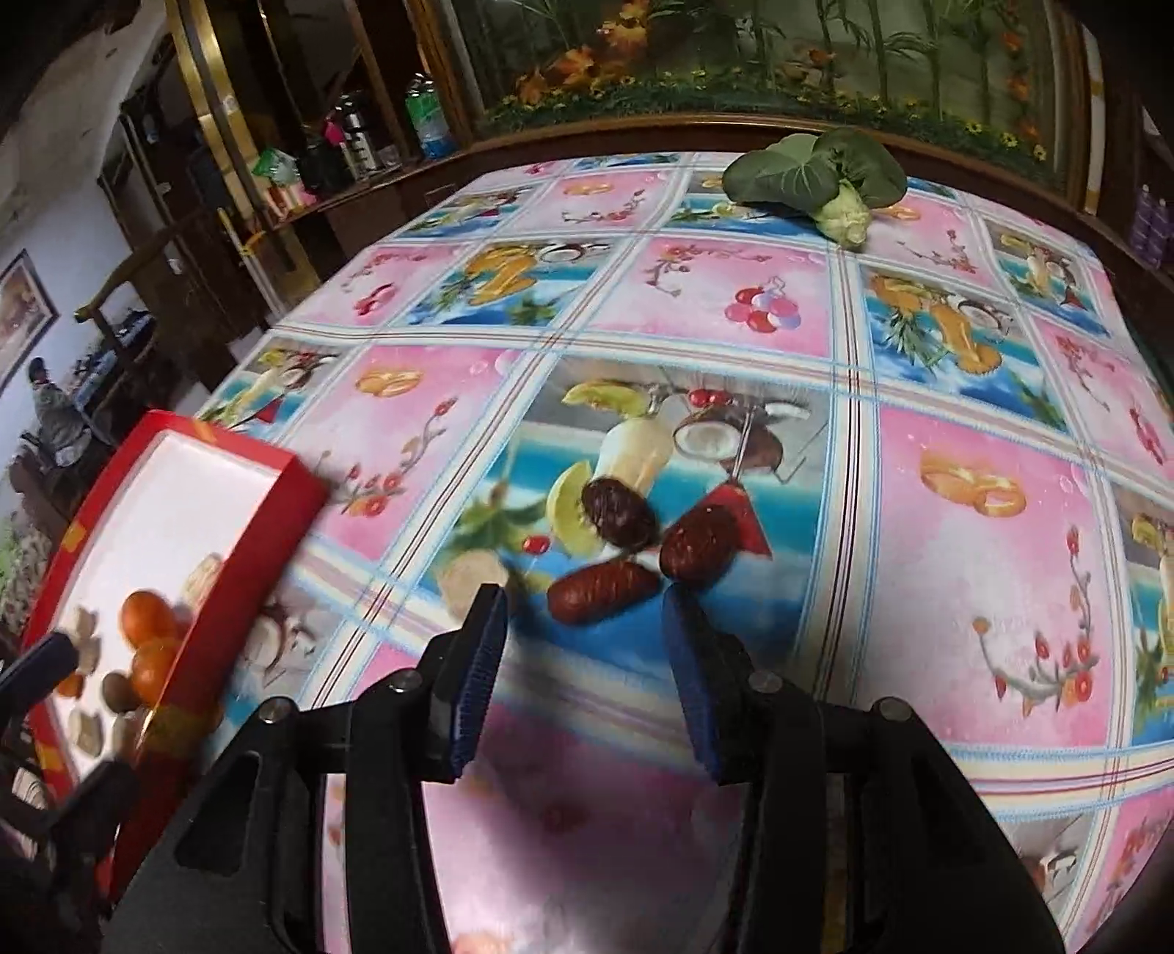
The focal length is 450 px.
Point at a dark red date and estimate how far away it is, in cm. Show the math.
Location: (596, 591)
Edges: (549, 609), (651, 570)
Apparent size = sqrt((651 - 549)^2 + (609 - 570)^2) = 109 px
Real size: about 3.1 cm
Distance = focal length * real size / apparent size = 450 * 3.1 / 109 = 12.8 cm
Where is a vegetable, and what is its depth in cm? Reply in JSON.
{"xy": [841, 173], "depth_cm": 22.1}
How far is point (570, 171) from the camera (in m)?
0.413
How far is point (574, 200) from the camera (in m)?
0.369
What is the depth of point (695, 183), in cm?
33.6
